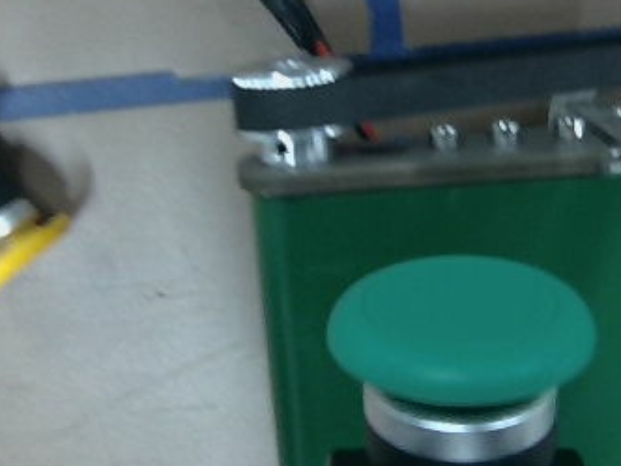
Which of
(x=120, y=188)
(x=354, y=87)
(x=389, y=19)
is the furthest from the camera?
(x=120, y=188)

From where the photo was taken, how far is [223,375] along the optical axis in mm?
286

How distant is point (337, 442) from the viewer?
0.681 ft

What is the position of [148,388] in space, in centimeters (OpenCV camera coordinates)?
(-5.2, 5.0, 28.9)

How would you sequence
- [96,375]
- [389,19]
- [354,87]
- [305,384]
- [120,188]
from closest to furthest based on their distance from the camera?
[354,87]
[305,384]
[389,19]
[120,188]
[96,375]

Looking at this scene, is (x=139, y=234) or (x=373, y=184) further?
(x=139, y=234)

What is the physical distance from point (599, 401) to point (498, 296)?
72 mm

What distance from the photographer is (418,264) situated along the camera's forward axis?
6.28 inches

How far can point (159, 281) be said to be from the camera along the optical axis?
0.277m

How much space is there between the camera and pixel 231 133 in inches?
10.24

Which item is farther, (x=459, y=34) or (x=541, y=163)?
(x=459, y=34)

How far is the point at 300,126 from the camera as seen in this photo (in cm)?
18.4

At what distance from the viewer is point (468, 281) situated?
0.504 feet

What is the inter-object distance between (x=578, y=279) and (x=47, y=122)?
0.160 meters

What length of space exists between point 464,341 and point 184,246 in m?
0.149

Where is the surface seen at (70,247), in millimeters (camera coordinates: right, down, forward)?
(-74, 4, 275)

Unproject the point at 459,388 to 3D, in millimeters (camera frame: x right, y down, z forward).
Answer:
(23, 24, 133)

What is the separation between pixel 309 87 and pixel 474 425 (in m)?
0.082

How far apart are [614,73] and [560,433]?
0.087 m

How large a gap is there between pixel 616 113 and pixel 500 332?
8.8 centimetres

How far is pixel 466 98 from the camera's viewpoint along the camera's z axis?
0.191m

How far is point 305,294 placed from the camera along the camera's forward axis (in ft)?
0.646

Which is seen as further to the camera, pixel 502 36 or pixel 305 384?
pixel 502 36
